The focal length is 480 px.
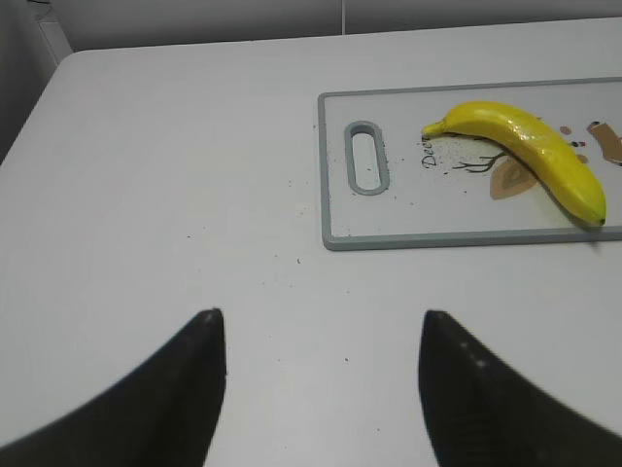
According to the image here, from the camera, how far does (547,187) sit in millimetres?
443

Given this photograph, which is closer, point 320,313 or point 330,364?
point 330,364

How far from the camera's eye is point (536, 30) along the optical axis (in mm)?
630

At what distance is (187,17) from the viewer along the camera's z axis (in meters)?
0.665

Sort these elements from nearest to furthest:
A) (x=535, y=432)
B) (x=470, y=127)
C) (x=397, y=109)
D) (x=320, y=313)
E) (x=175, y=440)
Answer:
1. (x=535, y=432)
2. (x=175, y=440)
3. (x=320, y=313)
4. (x=470, y=127)
5. (x=397, y=109)

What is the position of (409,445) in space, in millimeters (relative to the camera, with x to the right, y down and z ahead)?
(62, 147, 313)

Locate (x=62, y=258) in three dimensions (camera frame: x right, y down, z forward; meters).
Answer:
(-0.223, 0.035, 0.427)

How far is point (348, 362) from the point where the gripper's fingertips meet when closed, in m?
0.244

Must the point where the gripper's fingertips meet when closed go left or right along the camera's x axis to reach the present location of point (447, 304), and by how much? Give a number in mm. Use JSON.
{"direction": "right", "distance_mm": 103}

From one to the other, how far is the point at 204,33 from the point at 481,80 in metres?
0.385

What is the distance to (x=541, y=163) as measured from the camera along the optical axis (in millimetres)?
437

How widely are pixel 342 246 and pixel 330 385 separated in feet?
0.398

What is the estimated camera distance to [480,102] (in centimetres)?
48.7

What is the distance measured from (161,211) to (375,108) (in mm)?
256

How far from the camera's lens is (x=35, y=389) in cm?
35.1

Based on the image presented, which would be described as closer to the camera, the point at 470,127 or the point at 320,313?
the point at 320,313

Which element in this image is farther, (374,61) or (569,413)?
(374,61)

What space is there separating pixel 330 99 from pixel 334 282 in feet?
0.803

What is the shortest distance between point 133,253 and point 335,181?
19.8 cm

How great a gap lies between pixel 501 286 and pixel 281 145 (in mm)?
260

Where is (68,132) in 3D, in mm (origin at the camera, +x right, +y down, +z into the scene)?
(-277, -98, 543)

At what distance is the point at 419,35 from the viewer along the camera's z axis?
0.638 m

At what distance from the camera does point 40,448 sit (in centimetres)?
6.4

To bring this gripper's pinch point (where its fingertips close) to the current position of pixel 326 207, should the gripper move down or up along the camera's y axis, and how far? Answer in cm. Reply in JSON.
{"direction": "up", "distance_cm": 4.3}

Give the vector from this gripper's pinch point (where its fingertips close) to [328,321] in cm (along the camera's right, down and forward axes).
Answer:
(0.9, 4.7, 25.3)

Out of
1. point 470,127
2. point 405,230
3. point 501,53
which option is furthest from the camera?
point 501,53

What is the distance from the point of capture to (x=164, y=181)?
0.484 m
